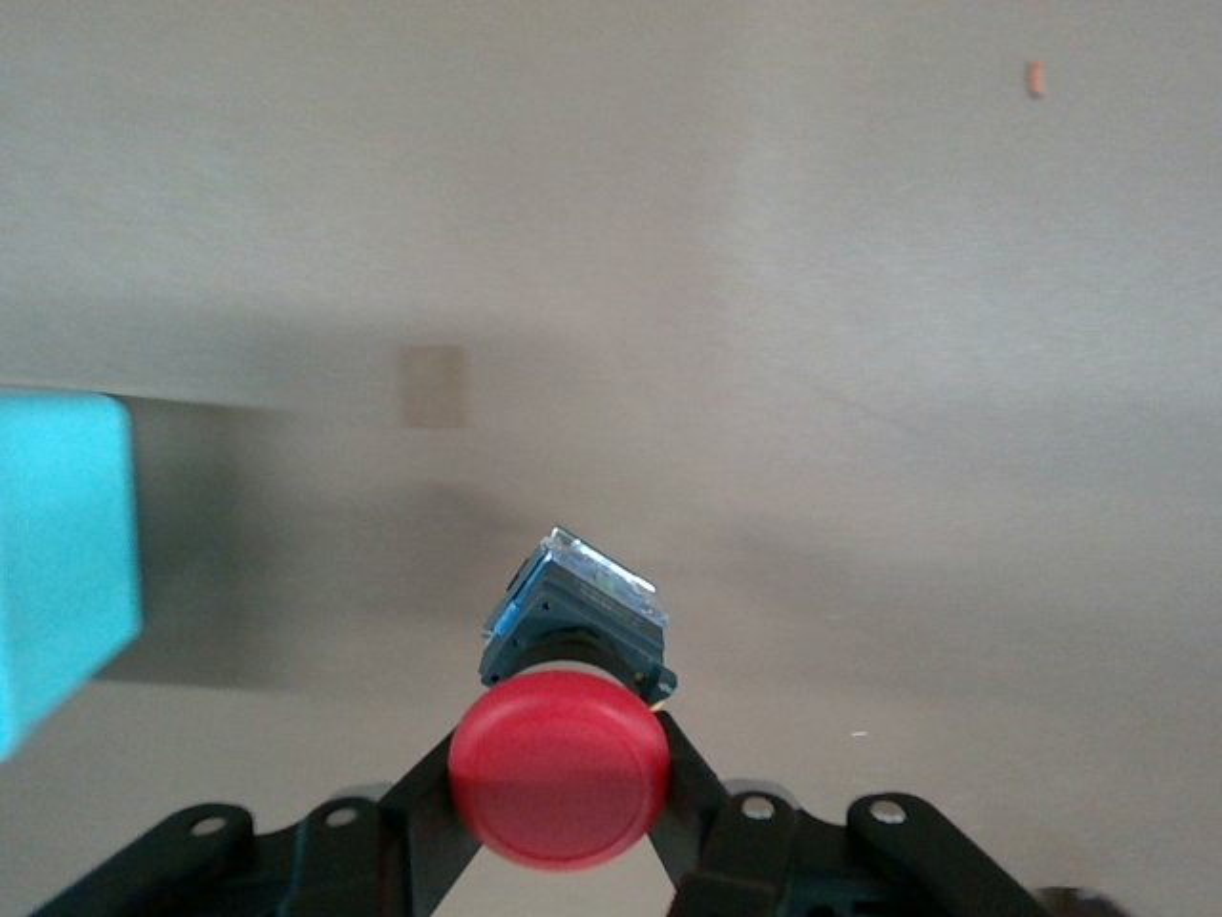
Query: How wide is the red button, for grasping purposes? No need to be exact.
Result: Close to 4 cm.
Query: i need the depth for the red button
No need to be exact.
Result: Roughly 12 cm.
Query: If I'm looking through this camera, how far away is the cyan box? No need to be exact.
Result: About 24 cm.
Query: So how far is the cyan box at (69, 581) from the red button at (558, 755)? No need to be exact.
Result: approx 21 cm
